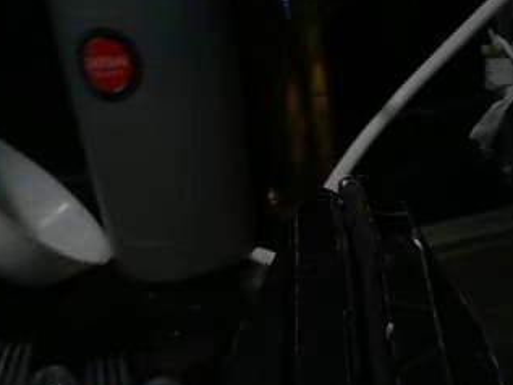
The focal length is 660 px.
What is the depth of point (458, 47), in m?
0.444
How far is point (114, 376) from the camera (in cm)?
31.7
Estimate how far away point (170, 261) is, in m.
0.441
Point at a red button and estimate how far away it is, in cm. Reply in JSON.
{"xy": [109, 65], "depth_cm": 40.2}
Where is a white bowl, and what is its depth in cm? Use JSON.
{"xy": [52, 251], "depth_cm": 41.1}
